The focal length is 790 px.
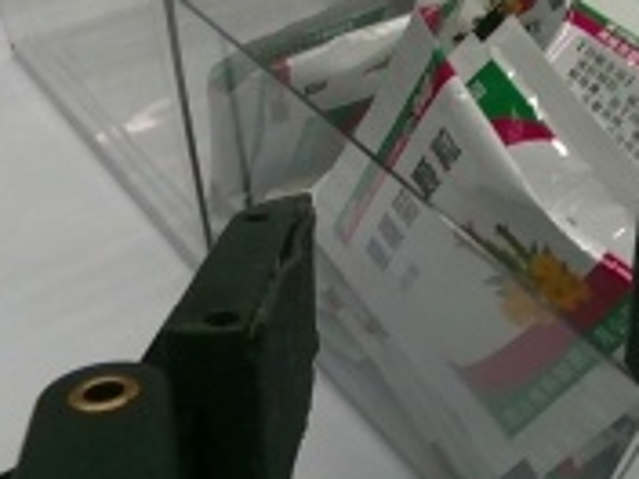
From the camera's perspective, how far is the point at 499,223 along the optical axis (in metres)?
0.14

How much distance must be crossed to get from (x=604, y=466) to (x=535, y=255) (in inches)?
1.64

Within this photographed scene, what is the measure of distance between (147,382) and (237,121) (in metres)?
0.14

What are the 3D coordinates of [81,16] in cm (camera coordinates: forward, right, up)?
(25.4, -7.4, 7.0)

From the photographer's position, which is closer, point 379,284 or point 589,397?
point 589,397

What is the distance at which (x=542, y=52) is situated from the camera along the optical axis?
169mm

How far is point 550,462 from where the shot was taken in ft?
0.52

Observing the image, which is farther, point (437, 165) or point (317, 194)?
point (317, 194)

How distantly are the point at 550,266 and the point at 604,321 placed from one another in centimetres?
1.4

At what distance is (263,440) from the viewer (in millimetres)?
77

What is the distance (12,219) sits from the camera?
297 millimetres

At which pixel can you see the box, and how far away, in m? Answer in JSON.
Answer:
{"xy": [176, 52], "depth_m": 0.201}

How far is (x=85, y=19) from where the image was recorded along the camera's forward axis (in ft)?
0.83

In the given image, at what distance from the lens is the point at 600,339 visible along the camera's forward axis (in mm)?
142

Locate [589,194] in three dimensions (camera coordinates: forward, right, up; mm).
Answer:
(161, 57, 10)

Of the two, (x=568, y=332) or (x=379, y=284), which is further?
(x=379, y=284)

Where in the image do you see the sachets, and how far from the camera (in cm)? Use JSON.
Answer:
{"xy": [499, 168], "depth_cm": 14.0}

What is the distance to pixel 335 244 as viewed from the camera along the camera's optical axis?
19.2 centimetres

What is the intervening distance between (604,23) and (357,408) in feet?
0.42
